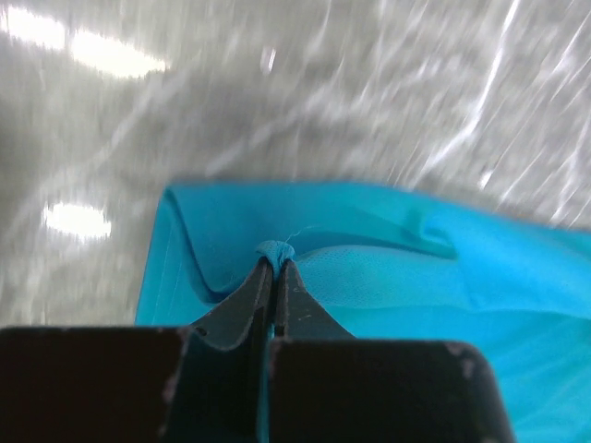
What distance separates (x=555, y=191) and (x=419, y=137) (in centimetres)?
14.6

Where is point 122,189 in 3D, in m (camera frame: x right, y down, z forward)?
(-0.087, -0.017, 0.182)

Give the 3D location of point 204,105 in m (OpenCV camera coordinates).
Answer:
(-0.045, -0.060, 0.182)

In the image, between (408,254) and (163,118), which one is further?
(408,254)

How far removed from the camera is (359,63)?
20.2 cm

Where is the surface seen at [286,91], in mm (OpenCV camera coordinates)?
(-4, -71, 194)

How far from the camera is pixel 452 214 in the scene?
242 mm

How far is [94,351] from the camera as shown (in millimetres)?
33

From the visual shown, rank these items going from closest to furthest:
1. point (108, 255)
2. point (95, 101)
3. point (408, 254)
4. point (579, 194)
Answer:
point (95, 101) < point (108, 255) < point (408, 254) < point (579, 194)

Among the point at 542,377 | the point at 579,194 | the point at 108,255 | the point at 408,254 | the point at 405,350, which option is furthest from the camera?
the point at 542,377

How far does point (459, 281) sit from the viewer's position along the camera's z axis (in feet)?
0.802

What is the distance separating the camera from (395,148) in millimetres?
227

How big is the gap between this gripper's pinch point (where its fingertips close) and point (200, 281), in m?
0.064

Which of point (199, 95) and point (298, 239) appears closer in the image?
point (199, 95)

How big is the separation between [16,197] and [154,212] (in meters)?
0.062

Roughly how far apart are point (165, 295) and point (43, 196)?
3.05 inches

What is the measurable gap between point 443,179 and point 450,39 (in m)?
0.087

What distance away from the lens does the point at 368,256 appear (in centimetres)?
21.1

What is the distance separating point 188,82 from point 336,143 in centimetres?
8.8

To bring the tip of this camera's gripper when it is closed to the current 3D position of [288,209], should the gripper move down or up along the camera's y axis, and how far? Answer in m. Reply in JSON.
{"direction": "up", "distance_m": 0.026}

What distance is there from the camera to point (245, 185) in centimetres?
20.2

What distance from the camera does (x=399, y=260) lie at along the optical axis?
0.221 meters

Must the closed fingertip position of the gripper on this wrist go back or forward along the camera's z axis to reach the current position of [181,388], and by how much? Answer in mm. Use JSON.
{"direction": "back", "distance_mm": 113}

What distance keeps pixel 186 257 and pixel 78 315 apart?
6.8cm

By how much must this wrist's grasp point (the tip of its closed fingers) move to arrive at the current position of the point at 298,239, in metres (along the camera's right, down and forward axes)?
(0.008, -0.009, 0.056)

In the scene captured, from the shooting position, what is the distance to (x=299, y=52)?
189 mm

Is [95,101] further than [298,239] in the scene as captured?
No
